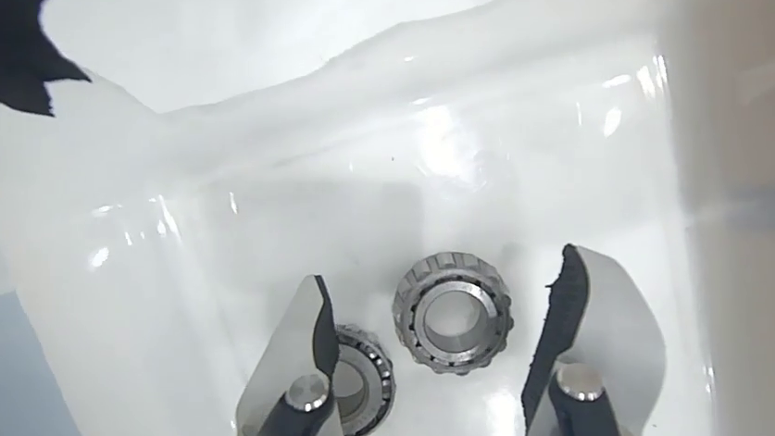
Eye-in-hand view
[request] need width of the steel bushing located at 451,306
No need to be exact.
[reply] 4 cm.
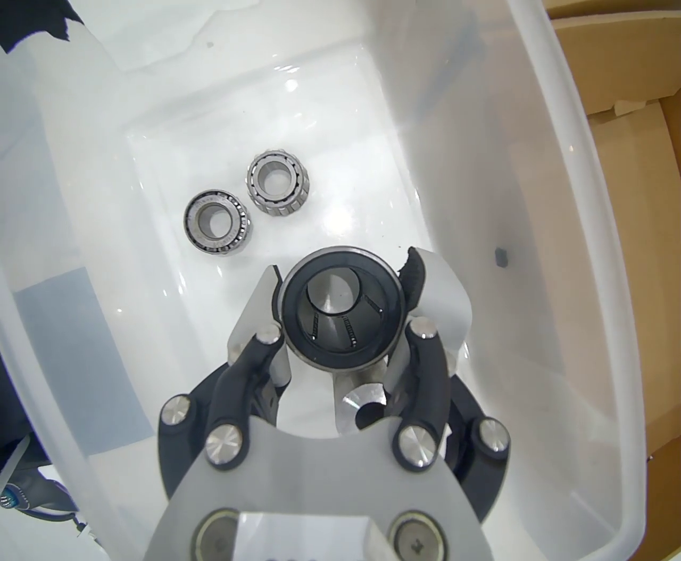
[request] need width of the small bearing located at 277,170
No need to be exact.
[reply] 4 cm.
